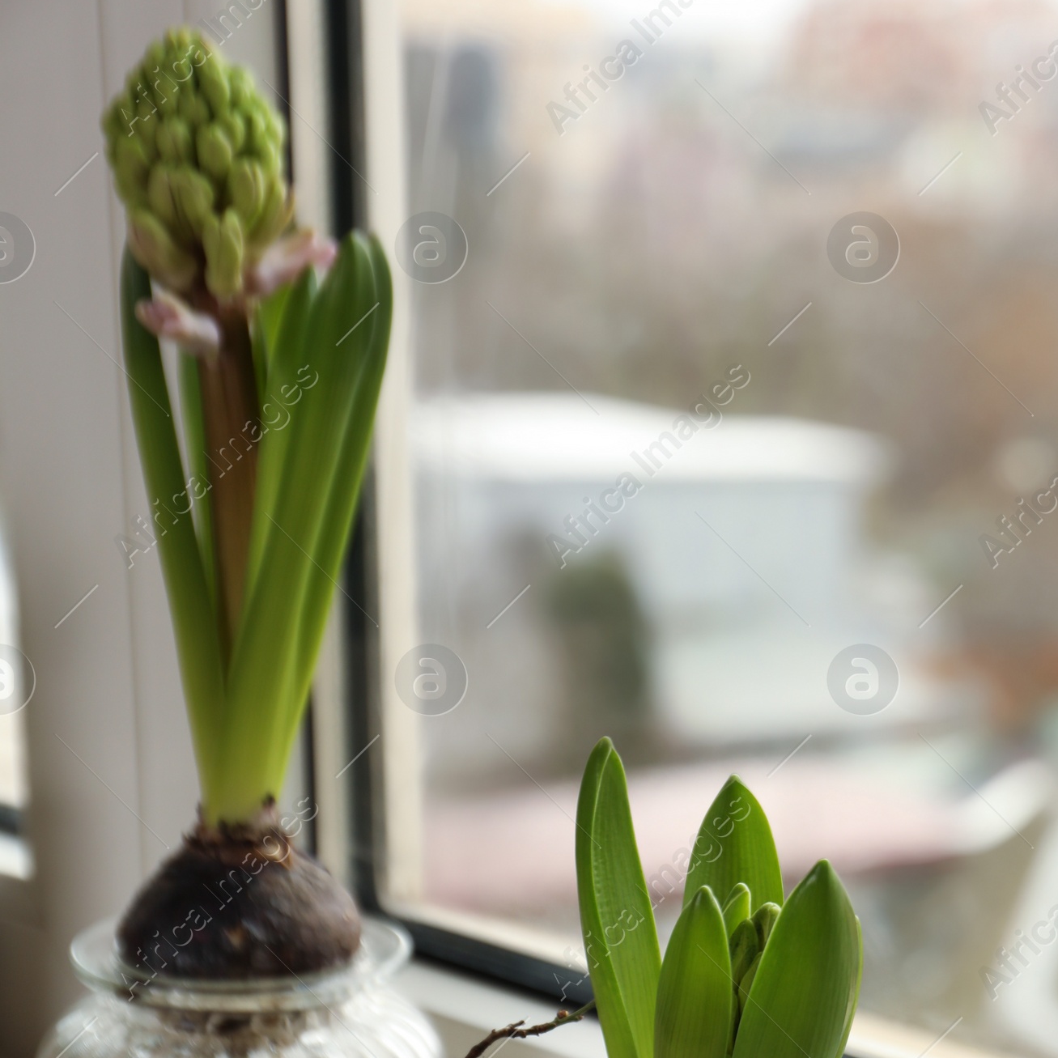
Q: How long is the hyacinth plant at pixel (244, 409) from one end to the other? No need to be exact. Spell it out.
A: two hundred twenty-nine millimetres
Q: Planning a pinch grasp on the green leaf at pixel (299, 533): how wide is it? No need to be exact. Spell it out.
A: eighteen millimetres
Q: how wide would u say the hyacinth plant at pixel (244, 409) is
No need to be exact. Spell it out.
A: fifty-nine millimetres
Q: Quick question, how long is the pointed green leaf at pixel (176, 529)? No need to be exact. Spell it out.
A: one hundred thirty-six millimetres
